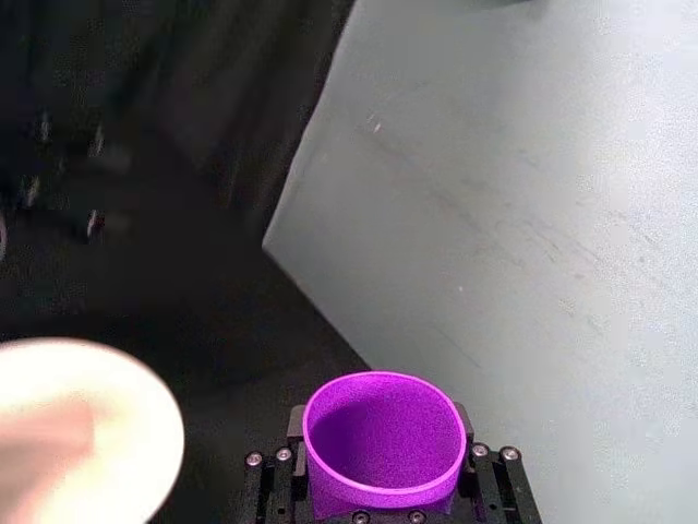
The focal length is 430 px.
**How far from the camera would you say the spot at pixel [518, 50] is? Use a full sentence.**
The spot at pixel [518, 50] sits 26.1 inches from the camera.

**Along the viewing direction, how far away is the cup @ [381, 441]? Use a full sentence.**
The cup @ [381, 441] appears at a camera distance of 6.4 inches.

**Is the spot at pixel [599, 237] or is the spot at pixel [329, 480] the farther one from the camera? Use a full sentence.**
Between the spot at pixel [329, 480] and the spot at pixel [599, 237], the one that lies farther from the camera is the spot at pixel [599, 237].

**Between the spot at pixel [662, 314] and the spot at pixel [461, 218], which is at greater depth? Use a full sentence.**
Of the pair the spot at pixel [662, 314] and the spot at pixel [461, 218], the one farther out is the spot at pixel [461, 218].

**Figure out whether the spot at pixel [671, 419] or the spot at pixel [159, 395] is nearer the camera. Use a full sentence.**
Looking at the spot at pixel [159, 395] and the spot at pixel [671, 419], the camera sits closer to the spot at pixel [159, 395].

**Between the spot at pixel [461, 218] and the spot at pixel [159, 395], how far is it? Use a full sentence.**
Measured point to point, the spot at pixel [159, 395] and the spot at pixel [461, 218] are 23.1 inches apart.

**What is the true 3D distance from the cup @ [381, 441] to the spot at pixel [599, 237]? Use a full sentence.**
The cup @ [381, 441] and the spot at pixel [599, 237] are 22.8 inches apart.

